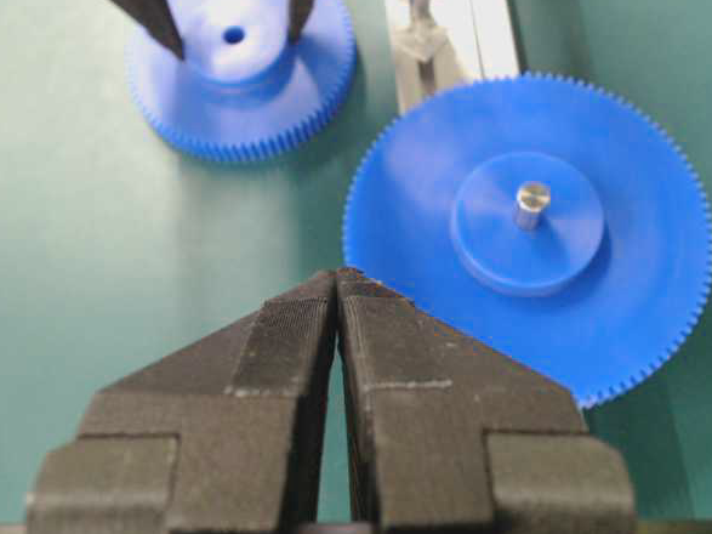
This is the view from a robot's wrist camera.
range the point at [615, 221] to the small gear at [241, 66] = 19.3 centimetres
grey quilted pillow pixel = no grey quilted pillow in this image
